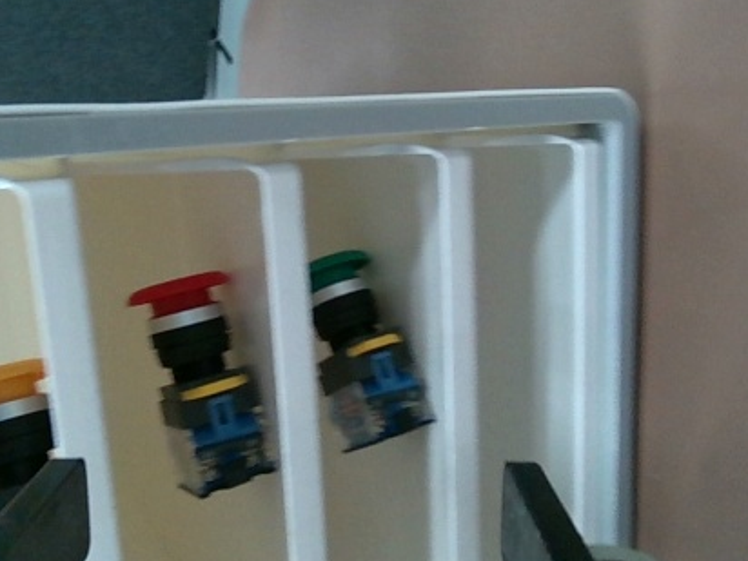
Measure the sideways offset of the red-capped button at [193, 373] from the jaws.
0.043 m to the left

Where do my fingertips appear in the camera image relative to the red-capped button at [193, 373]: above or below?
below

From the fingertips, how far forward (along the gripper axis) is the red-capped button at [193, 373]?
0.091 m

